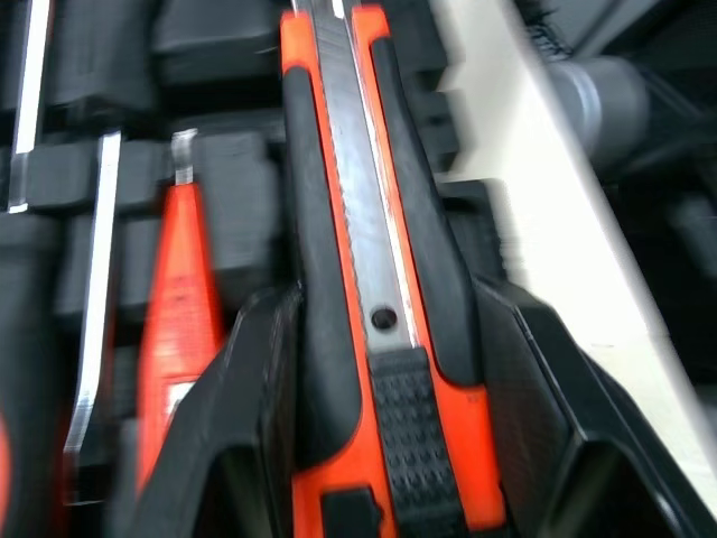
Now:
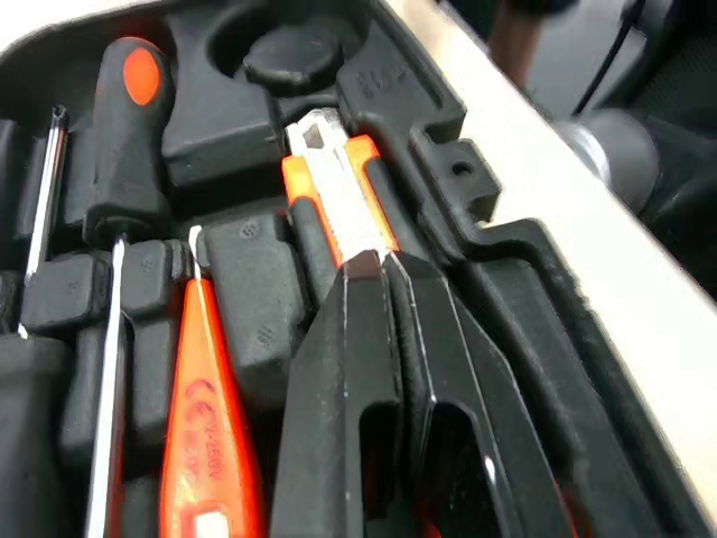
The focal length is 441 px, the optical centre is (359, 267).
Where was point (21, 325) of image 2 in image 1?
[23, 203]
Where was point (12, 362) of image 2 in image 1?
[15, 236]
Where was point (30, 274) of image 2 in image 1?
[26, 154]
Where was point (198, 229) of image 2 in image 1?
[189, 134]
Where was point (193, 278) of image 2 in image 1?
[181, 184]
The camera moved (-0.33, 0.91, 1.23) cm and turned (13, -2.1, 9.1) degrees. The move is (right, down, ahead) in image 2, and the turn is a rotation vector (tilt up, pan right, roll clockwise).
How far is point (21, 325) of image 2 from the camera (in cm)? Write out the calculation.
Same point in image 1: (23, 203)
Lens distortion: small
With the camera's turn undone = (23, 203) rotated by (-13, 2.1, -9.1) degrees = (48, 355)
Parallax in y = 355 - 325 = 30 px
Pixels from centre = 355 - 267 = 88 px
Depth = (focal length × move down - pixels from centre × move ahead) / parallax = (441 × 0.91 - 88 × 1.23) / 30 = (401.31 - 108.24) / 30 = 293.07 / 30 = 9.8 cm
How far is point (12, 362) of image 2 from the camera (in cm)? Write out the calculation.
Same point in image 1: (15, 236)
Lens distortion: small
With the camera's turn undone = (15, 236) rotated by (-13, 2.1, -9.1) degrees = (40, 390)
Parallax in x = 40 - 12 = 28 px
Pixels from centre = 40 - 359 = -319 px
Depth = (focal length × move right - pixels from centre × move ahead) / parallax = (441 × (-0.33) - (-319) × 1.23) / 28 = (-145.53 - (-392.37)) / 28 = 246.84 / 28 = 8.8 cm
